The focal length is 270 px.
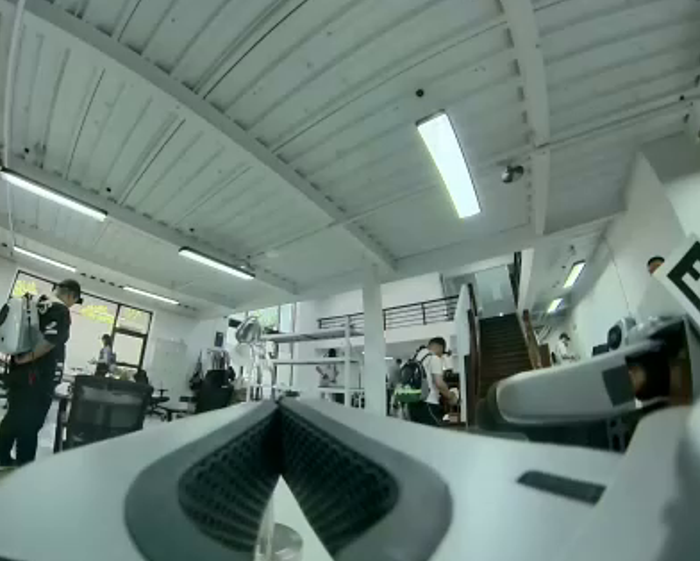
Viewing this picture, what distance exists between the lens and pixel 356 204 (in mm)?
2794

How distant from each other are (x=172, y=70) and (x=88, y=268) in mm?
3923

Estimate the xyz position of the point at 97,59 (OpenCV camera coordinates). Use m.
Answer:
(-1.403, -1.347, 0.841)

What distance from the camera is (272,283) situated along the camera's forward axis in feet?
14.151

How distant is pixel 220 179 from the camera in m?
2.234

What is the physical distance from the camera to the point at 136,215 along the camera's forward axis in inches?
96.91

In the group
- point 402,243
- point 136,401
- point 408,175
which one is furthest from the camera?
point 402,243

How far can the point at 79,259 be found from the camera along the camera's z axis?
294.4 cm

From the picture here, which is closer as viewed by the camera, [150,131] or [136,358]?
[150,131]

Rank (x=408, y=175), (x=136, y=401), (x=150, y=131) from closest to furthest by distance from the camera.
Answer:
1. (x=136, y=401)
2. (x=150, y=131)
3. (x=408, y=175)

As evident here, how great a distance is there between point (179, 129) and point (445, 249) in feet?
11.283

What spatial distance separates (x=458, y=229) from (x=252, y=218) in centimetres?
248.6

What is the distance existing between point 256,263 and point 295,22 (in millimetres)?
3308

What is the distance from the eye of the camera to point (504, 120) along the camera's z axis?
189.0 cm

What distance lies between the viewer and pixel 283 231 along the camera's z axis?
10.364 ft

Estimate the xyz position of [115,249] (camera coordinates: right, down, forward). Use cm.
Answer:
(-351.5, -45.8, 307.2)

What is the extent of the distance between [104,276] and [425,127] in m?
5.068

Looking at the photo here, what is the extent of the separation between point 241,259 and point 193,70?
9.319ft

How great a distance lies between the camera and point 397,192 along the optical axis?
2643 millimetres

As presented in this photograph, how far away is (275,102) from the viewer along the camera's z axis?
5.323ft

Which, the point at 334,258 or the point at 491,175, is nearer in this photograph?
the point at 491,175

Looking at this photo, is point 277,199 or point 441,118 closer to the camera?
point 441,118

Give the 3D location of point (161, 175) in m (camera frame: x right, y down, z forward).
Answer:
(-1.768, -1.025, 2.057)
